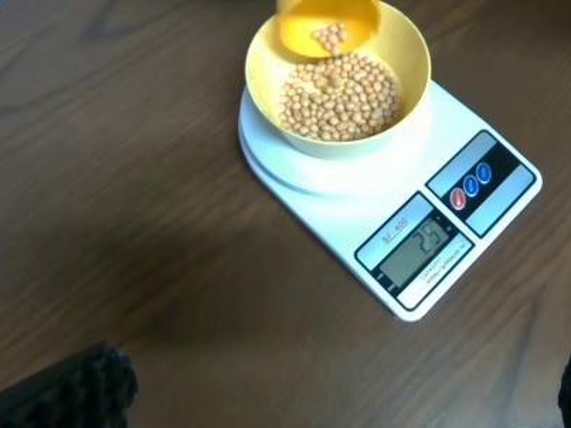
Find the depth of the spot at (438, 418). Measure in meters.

Estimated at 0.281 m.

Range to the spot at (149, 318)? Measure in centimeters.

Looks like 33.3 cm.

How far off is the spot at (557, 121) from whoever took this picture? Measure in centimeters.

The spot at (557, 121) sits about 34.5 cm away.

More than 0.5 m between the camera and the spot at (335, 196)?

no

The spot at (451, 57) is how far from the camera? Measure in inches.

15.0 in, roughly.

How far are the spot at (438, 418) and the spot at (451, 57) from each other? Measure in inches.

Straight line: 11.3 in.

